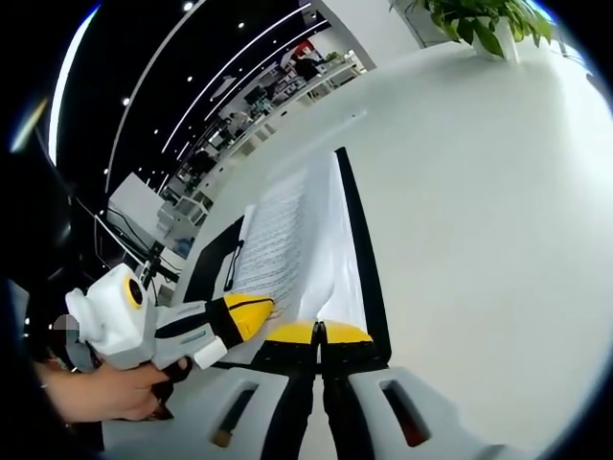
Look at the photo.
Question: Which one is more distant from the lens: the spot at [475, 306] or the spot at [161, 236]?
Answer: The spot at [161, 236].

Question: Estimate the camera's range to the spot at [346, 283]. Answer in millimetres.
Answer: 154 millimeters.

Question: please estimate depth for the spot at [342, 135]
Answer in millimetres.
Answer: 363 millimeters.

